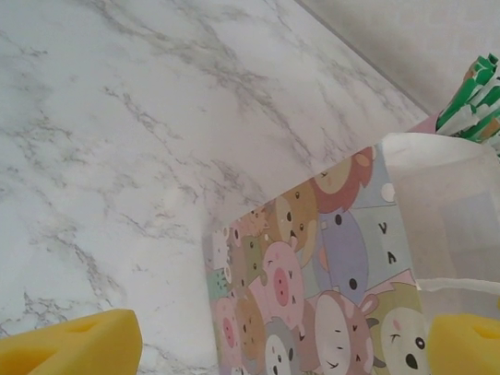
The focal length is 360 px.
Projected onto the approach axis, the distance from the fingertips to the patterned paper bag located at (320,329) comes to 3.4in.
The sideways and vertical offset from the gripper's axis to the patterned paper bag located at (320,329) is 0.8in to the right and 3.4in down.
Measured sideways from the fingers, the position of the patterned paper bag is 0.8in to the right.
